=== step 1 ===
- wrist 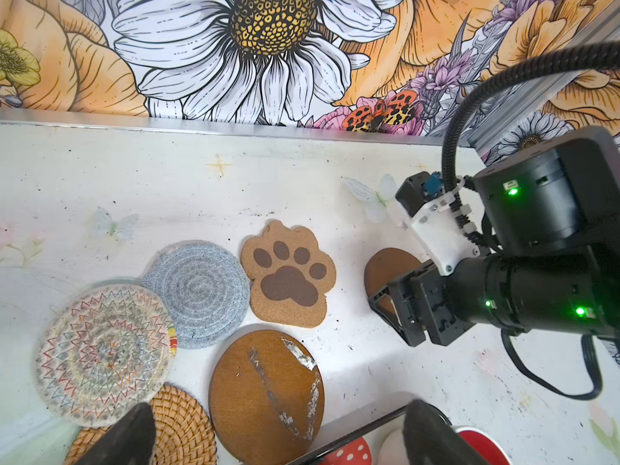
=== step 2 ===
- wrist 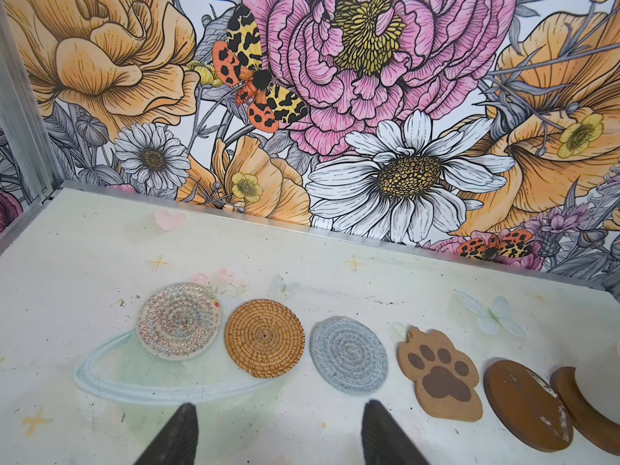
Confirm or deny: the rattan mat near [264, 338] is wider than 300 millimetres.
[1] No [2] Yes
1
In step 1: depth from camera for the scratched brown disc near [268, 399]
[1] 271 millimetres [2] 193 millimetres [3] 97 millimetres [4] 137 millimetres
1
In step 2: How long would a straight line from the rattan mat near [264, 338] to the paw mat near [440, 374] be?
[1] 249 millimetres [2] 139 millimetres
1
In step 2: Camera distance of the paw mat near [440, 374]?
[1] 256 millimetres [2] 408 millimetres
2
